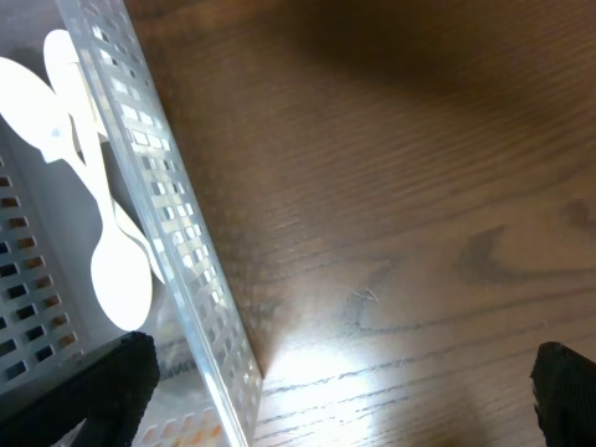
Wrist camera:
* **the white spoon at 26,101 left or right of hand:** Left.
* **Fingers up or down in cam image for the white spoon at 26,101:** Up.
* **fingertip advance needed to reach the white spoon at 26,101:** 179 mm.
